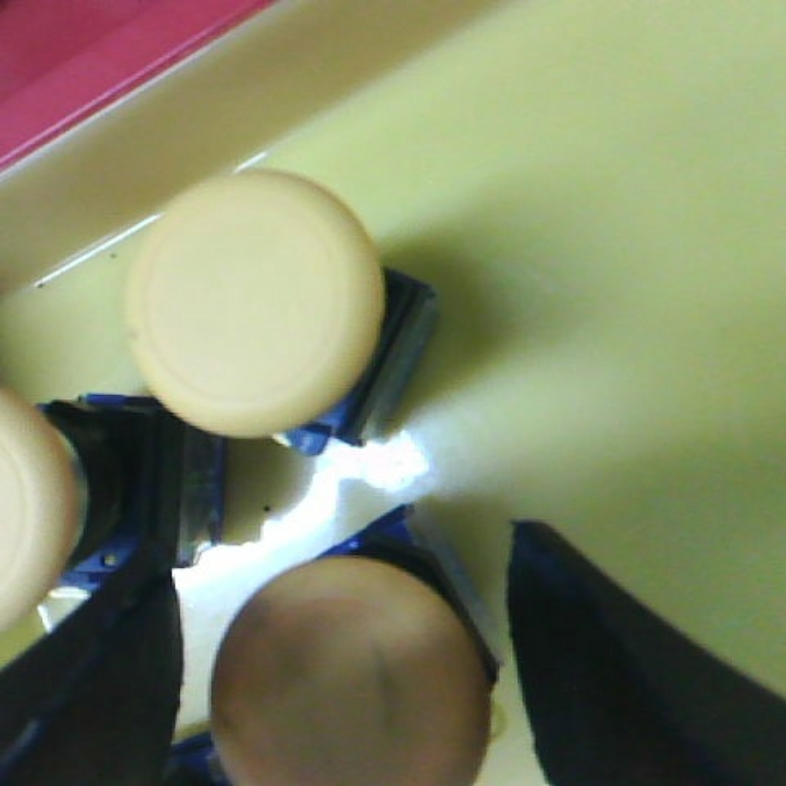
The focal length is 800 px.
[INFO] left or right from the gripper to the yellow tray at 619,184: Right.
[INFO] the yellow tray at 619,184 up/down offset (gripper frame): Up by 4.8 cm.
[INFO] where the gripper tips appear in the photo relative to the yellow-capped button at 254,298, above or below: Below.
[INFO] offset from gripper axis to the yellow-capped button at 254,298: Left by 1.4 cm / up by 4.2 cm.
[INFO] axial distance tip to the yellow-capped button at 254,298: 1.0 cm.
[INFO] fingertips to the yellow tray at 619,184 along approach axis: 8.3 cm.
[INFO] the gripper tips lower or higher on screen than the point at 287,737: Higher.
